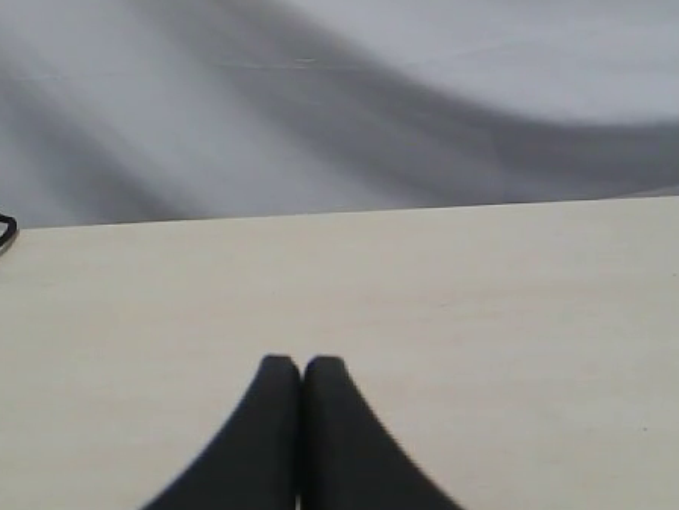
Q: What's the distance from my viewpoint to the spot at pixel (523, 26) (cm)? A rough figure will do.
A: 86
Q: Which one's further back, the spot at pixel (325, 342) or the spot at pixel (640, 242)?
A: spot at pixel (640, 242)
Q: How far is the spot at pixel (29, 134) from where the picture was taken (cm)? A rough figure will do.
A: 95
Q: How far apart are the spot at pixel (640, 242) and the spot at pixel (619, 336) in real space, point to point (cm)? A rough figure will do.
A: 15
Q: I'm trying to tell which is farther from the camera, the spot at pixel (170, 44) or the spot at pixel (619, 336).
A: spot at pixel (170, 44)
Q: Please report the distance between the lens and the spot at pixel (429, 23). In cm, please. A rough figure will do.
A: 86
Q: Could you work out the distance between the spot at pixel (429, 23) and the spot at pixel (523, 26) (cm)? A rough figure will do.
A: 10
